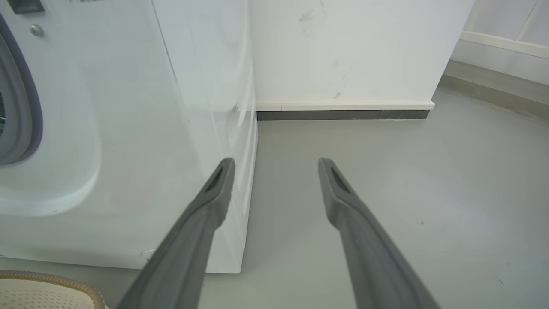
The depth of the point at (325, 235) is 49.8 cm.
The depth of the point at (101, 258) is 38.4 cm.
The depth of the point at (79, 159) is 23.3 cm.
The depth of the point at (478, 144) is 71.7 cm.
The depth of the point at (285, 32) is 67.0 cm.
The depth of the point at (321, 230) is 51.0 cm.
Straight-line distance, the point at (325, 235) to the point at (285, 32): 61.3 cm.
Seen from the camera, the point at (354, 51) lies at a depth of 68.7 cm.
